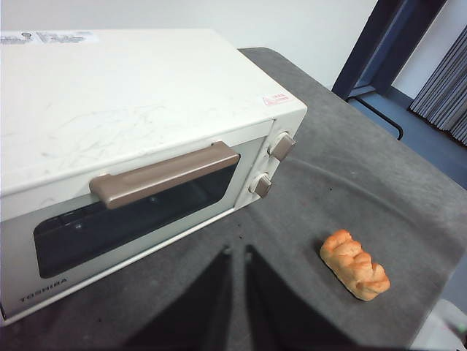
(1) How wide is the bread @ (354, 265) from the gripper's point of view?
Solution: I'd put it at 5.7 cm.
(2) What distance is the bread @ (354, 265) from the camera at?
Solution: Close to 47.7 cm.
